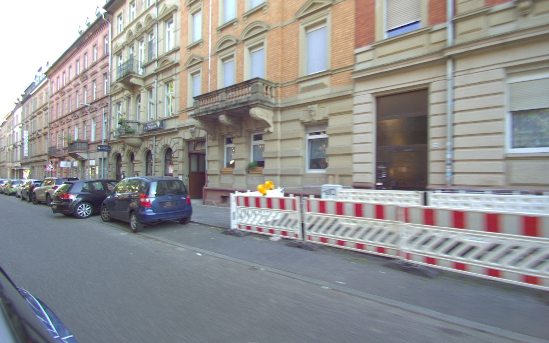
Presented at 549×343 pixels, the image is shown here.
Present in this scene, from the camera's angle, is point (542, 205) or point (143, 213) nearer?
point (542, 205)

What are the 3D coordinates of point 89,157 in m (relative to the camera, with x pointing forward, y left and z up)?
(27.12, 17.15, 1.25)

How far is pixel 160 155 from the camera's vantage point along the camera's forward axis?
60.1ft

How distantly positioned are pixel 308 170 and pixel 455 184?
4942 millimetres

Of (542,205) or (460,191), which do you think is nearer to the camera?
(542,205)

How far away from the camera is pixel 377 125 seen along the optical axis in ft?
30.4

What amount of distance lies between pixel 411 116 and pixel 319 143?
335cm

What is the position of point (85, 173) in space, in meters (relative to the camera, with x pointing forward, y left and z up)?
(28.07, 18.17, -0.32)

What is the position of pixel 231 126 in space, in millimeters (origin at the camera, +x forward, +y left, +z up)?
(12713, 1729, 1921)

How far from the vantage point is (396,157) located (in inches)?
346

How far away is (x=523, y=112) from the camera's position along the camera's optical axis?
6906 millimetres

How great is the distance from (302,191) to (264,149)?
2.83 meters

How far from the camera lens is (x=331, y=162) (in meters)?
10.0

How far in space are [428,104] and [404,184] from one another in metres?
2.34

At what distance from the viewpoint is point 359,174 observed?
9371 millimetres

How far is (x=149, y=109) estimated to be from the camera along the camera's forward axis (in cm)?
2002

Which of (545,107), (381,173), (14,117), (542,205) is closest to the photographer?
(542,205)

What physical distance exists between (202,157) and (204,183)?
1.52m

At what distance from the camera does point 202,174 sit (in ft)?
57.4

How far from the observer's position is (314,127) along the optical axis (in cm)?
1091

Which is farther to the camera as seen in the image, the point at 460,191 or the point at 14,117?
the point at 14,117

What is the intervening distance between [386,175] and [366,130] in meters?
1.54

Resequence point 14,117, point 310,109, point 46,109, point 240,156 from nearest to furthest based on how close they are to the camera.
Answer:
point 310,109 < point 240,156 < point 46,109 < point 14,117
